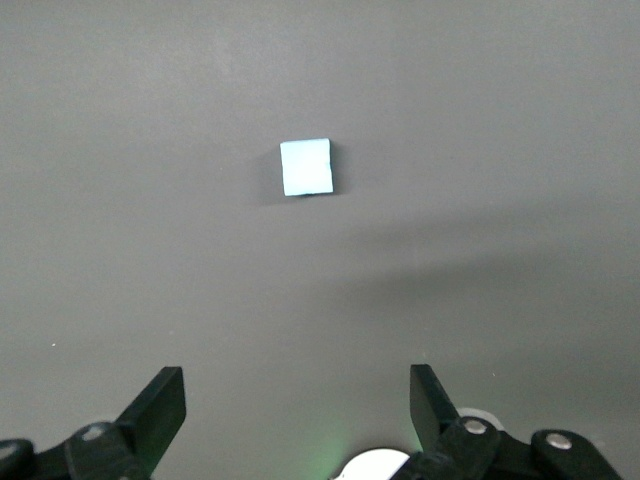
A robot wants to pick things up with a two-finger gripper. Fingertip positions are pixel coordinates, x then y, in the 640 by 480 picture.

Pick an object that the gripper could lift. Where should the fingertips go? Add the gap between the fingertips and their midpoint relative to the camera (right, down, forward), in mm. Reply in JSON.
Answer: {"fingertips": [[277, 168], [338, 164]], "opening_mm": 77, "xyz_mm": [-19, -99, 490]}

